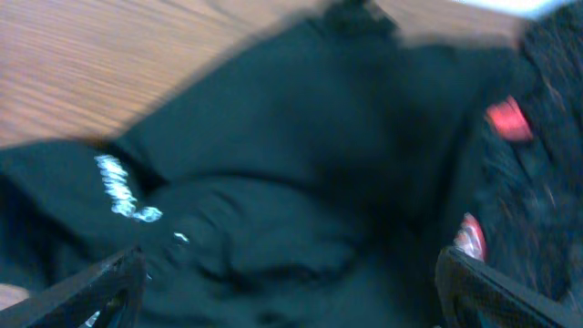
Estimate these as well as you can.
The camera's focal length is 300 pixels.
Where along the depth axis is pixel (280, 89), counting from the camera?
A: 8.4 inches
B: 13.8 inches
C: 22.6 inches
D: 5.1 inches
B

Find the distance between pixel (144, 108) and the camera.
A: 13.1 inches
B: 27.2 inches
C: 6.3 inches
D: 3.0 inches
A

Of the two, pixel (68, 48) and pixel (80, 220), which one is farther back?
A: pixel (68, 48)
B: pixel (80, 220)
A

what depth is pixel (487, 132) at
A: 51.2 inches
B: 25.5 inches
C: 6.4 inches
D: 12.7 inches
D

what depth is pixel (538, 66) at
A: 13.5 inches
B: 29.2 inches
A

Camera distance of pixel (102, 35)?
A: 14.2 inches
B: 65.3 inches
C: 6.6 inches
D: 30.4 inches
A

